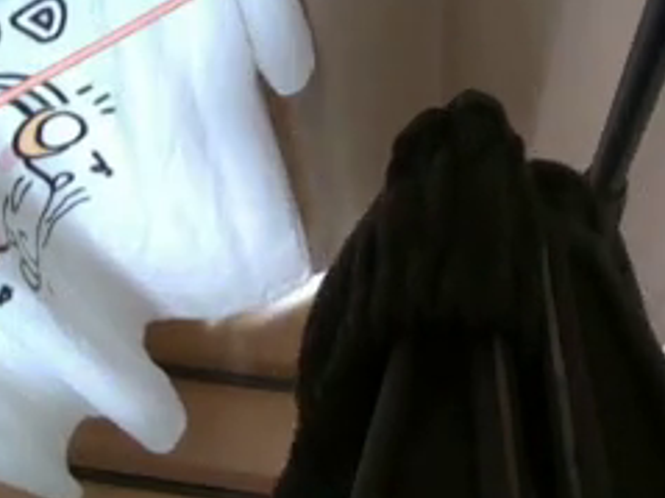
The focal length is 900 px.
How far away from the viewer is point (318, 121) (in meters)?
0.827

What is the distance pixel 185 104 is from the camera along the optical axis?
705mm

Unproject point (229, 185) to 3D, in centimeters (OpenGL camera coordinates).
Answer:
(-8.5, 5.6, -81.9)

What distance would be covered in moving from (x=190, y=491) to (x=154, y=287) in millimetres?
434

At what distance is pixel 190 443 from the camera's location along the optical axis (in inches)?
51.20

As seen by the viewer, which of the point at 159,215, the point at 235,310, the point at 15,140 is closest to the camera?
the point at 15,140

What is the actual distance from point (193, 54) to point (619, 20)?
0.315m

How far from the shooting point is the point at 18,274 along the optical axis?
0.660 m

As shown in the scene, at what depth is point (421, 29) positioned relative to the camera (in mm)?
799

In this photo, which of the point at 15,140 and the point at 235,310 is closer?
the point at 15,140

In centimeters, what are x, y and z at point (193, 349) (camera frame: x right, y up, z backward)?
(-19.5, -14.6, -136.2)

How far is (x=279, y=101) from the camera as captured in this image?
0.793 m

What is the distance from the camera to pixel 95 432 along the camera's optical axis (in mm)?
1320

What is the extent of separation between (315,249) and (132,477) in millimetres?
455

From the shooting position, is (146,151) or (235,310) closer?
(146,151)

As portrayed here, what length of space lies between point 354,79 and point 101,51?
0.242 m

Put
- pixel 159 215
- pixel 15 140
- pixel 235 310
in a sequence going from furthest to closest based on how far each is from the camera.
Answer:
1. pixel 235 310
2. pixel 159 215
3. pixel 15 140

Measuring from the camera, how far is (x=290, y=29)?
2.237 ft

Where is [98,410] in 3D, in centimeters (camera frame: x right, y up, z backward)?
(-21.6, -15.3, -89.2)

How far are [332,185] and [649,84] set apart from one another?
0.561 m

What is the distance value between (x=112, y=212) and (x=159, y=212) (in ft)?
0.133

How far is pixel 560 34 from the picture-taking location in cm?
68.2

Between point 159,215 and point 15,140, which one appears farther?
point 159,215
